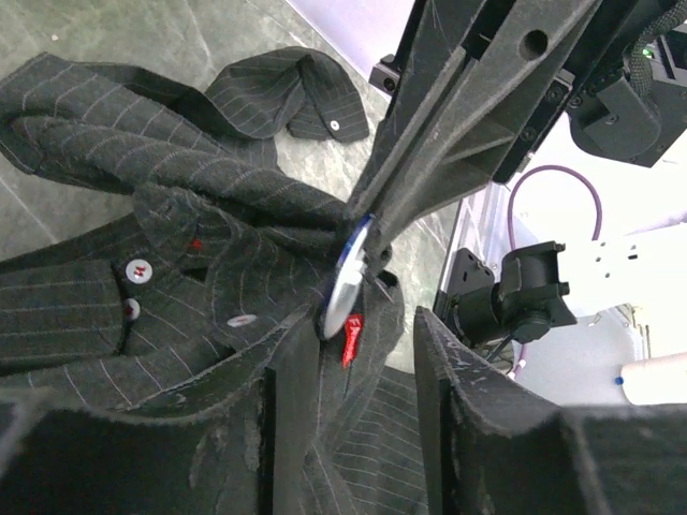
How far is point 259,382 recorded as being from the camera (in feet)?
0.283

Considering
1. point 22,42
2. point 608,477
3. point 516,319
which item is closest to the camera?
point 608,477

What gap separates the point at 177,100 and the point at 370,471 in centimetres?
34.5

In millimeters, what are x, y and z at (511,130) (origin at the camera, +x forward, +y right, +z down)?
(170, 64, -48)

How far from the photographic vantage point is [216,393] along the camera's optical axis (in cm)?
8.1

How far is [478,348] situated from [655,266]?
21.7 centimetres

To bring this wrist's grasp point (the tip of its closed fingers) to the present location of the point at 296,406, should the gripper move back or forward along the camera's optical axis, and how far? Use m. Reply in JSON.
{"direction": "back", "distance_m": 0.037}

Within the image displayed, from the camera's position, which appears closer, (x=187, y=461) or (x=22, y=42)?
(x=187, y=461)

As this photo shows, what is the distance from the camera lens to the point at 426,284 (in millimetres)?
548

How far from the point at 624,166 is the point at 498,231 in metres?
0.211

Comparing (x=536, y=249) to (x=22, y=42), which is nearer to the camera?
(x=22, y=42)

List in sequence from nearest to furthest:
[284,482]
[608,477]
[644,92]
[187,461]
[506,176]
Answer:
1. [608,477]
2. [187,461]
3. [284,482]
4. [506,176]
5. [644,92]

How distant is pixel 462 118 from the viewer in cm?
13.9

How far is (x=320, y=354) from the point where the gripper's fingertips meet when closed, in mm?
21

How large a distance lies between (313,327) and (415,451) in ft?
1.139

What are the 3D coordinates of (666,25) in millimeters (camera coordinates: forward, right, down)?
(203, 151, -109)

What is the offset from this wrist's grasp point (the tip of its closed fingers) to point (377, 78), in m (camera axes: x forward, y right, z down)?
(0.056, 0.008, -0.098)

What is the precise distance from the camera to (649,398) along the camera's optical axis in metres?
0.732

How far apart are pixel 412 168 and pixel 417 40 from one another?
0.131ft

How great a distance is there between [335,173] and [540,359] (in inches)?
15.55

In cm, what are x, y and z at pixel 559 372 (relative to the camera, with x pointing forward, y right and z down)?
(66.0, 32.1, 17.1)

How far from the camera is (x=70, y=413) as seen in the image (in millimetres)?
39

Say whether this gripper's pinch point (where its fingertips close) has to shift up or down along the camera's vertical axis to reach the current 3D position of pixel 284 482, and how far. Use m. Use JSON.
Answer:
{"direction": "down", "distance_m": 0.030}

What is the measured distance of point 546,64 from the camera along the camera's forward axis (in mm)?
150

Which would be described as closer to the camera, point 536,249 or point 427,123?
point 427,123

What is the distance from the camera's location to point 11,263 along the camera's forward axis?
0.965 ft

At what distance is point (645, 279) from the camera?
384 millimetres
